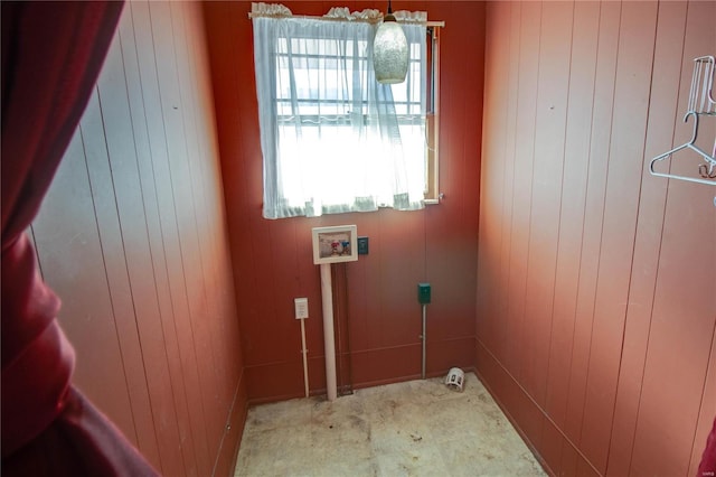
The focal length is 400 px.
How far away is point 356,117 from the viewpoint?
7.20 ft

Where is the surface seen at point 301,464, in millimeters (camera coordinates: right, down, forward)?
(-288, 1151, 2061)

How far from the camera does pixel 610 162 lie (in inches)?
58.4

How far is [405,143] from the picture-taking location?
2314 mm

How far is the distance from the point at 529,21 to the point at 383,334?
75.1 inches

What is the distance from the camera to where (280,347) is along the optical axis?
253 centimetres

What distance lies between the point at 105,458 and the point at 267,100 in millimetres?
1837

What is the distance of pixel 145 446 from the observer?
3.59ft

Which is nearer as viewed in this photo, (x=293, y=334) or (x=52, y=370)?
(x=52, y=370)

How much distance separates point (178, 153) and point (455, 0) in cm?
174

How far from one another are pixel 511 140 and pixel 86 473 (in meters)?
2.14

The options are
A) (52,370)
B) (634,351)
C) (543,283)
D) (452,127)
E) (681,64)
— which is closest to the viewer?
(52,370)

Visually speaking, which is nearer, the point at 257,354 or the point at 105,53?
the point at 105,53

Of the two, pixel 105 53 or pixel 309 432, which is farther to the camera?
pixel 309 432

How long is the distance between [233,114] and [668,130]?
1.90m

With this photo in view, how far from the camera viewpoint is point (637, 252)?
1.40 meters

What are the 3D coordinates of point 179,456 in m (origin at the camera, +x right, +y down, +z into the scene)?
(-0.59, 0.71, 1.32)

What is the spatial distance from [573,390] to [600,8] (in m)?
1.54

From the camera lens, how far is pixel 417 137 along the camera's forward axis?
2.31m

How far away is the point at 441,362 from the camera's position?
9.02ft

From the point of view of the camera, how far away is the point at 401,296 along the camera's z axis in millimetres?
2588

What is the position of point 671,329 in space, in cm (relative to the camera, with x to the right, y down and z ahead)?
(100, 29, 129)

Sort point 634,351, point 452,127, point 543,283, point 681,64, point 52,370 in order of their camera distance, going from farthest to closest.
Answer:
point 452,127
point 543,283
point 634,351
point 681,64
point 52,370
